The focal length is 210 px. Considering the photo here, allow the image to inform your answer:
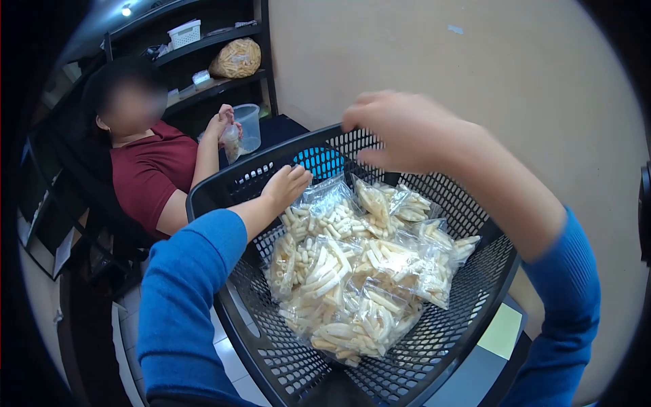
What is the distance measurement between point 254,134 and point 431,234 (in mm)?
920

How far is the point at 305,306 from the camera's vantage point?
370mm

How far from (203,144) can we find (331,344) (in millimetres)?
528

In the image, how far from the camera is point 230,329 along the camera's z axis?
0.16m

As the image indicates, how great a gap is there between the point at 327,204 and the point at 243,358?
1.196 feet

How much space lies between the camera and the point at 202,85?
863mm

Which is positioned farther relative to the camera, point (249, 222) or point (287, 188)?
point (287, 188)

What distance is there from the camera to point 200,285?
139 mm

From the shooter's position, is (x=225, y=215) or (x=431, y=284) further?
(x=431, y=284)

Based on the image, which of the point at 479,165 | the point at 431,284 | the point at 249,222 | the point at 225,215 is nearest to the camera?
the point at 479,165

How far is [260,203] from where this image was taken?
10.99 inches

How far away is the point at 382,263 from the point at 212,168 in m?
0.45

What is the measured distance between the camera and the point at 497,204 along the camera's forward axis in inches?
4.43

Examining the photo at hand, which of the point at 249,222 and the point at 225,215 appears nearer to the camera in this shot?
the point at 225,215

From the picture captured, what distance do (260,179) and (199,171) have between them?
195 millimetres

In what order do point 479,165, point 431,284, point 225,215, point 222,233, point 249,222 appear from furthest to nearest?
1. point 431,284
2. point 249,222
3. point 225,215
4. point 222,233
5. point 479,165

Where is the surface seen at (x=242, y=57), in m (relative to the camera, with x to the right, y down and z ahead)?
(-0.498, -0.822, 0.783)

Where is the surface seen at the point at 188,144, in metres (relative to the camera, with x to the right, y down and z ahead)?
(-0.434, -0.204, 0.474)

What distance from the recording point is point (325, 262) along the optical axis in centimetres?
39.0

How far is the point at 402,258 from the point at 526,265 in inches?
10.13

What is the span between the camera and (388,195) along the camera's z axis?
1.707 ft

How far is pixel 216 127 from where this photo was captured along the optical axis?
43.6 cm

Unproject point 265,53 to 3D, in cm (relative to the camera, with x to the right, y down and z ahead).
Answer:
(-42.5, -96.3, 92.2)
